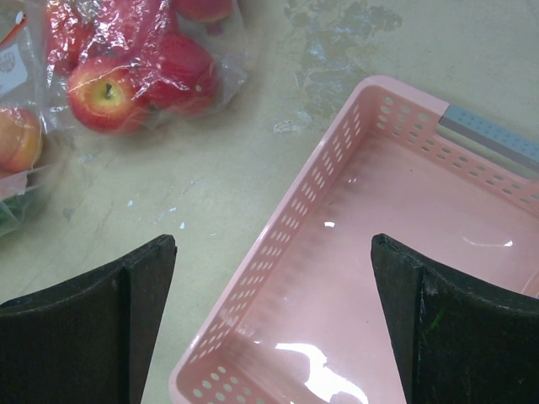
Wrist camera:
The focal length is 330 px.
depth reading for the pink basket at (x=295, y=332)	31.2 centimetres
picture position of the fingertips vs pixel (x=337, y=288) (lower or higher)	higher
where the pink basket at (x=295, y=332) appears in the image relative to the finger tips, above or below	below
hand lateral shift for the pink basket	2.0 centimetres right
